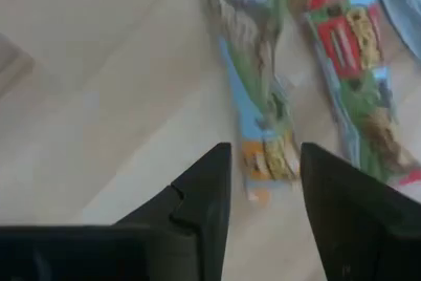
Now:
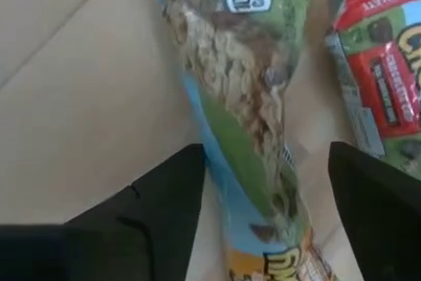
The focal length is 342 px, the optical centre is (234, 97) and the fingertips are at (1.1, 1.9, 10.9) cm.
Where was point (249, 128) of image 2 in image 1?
[254, 63]
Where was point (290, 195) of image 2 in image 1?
[278, 105]
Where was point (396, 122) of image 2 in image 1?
[345, 66]
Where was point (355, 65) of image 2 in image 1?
[320, 30]
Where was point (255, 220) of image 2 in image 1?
[256, 116]
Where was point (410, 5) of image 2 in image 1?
out of view
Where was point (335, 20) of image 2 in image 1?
[308, 3]
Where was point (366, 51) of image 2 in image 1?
[326, 22]
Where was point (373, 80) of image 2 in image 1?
[331, 40]
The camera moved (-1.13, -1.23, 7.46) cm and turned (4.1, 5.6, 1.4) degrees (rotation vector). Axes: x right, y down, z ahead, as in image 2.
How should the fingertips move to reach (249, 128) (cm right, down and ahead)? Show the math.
Match in image 1: (254, 63)
Lens distortion: small
Without the rotation = (254, 63) rotated by (-4.1, -5.6, -1.4) degrees = (220, 88)
Shift in y = 88 - 128 = -40 px
Pixels from centre = 88 - 97 = -9 px
Depth = (focal length * move down - pixels from centre * move ahead) / shift = (342 * (-1.23) - (-9) * 7.46) / (-40) = (-420.66 - (-67.14)) / (-40) = -353.52 / (-40) = 8.8 cm
Right of the camera = (x - centre x) * depth / focal length = (249 - 234) * 8.8 / 342 = 0.4 cm
Down from the camera = (y - centre y) * depth / focal length = (128 - 97) * 8.8 / 342 = 0.8 cm
Offset = (right, down, depth) - fingertips = (0.4, 0.8, 8.8) - (1.1, 1.9, 10.9) = (-0.7, -1.1, -2.1) cm
Between the fingers? maybe
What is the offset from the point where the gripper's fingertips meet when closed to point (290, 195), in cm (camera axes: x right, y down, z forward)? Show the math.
Match in image 1: (278, 105)
Lens distortion: small
Without the rotation = (278, 105) rotated by (-4.1, -5.6, -1.4) degrees = (245, 129)
Shift in y = 129 - 195 = -66 px
Pixels from centre = 129 - 97 = 32 px
Depth = (focal length * move down - pixels from centre * move ahead) / shift = (342 * (-1.23) - 32 * 7.46) / (-66) = (-420.66 - 238.72) / (-66) = -659.38 / (-66) = 10.0 cm
Right of the camera = (x - centre x) * depth / focal length = (290 - 234) * 10.0 / 342 = 1.6 cm
Down from the camera = (y - centre y) * depth / focal length = (195 - 97) * 10.0 / 342 = 2.9 cm
Offset = (right, down, depth) - fingertips = (1.6, 2.9, 10.0) - (1.1, 1.9, 10.9) = (0.5, 1.0, -0.9) cm
Between the fingers? yes
